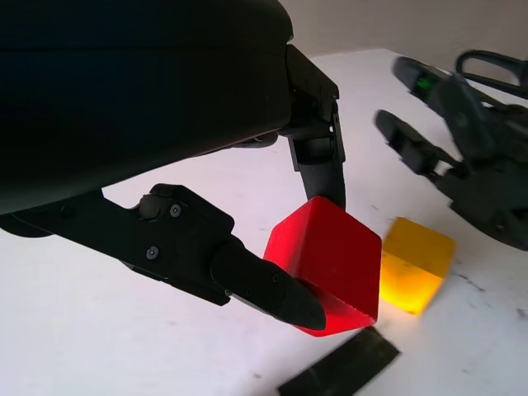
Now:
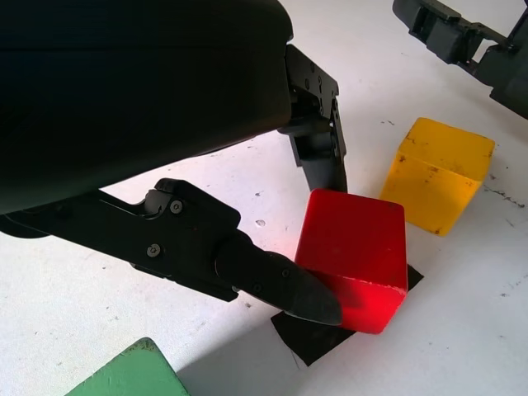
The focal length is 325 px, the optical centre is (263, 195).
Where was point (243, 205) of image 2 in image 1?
hidden
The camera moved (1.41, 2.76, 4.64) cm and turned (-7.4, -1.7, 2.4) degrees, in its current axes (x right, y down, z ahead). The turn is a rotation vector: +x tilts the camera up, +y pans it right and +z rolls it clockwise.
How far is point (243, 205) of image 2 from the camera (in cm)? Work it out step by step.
Same point in image 1: hidden, so can't triangulate
Depth ≈ 21.3 cm
